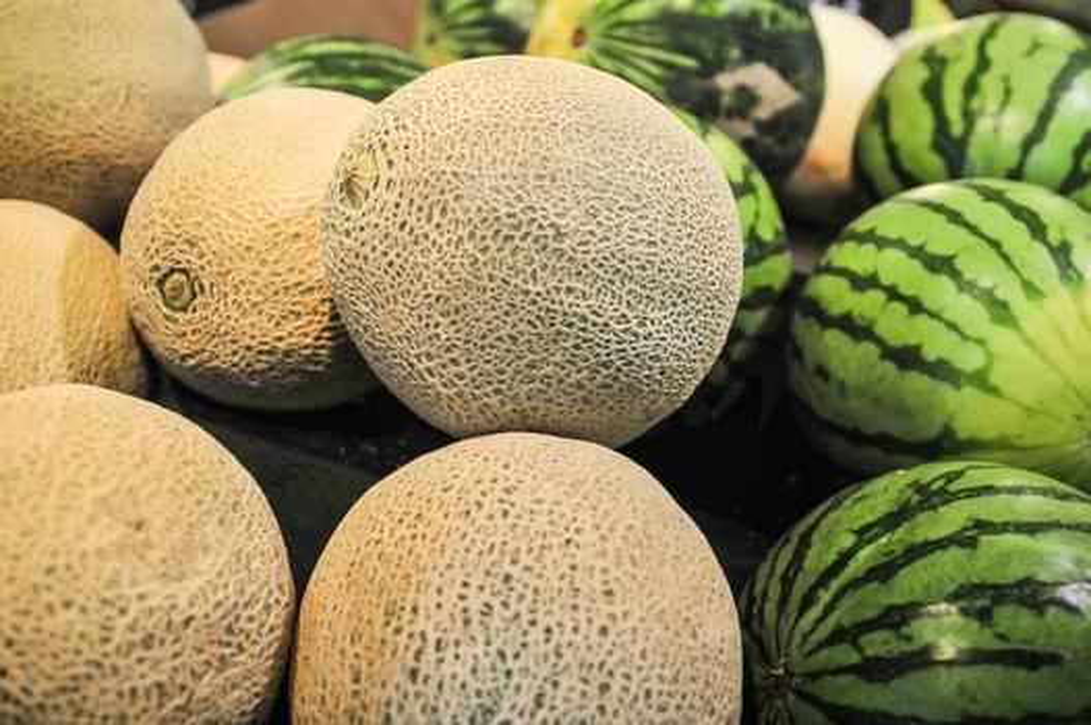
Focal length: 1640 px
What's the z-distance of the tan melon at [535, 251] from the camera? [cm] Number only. 61.5
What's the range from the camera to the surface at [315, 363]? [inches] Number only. 27.3
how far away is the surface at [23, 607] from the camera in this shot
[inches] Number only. 21.5
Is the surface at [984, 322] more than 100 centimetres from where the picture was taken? No
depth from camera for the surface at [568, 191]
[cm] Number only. 61.9
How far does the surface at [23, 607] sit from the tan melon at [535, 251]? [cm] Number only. 22.1
